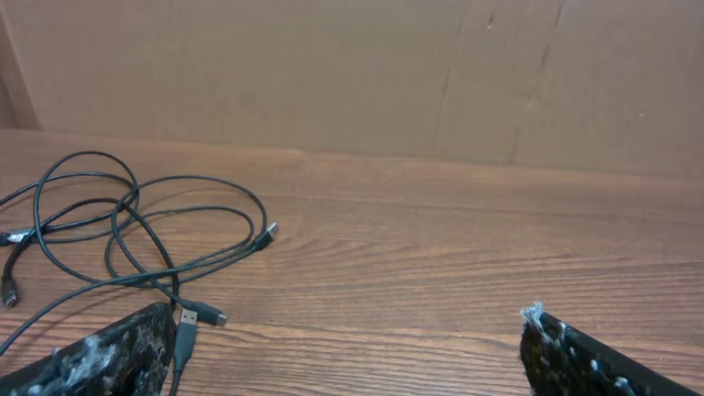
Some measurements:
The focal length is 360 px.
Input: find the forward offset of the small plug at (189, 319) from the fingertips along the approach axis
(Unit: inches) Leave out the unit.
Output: 5.4
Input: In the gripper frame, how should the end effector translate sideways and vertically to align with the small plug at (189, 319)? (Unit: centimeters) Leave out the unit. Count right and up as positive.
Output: [-12.8, -13.6]
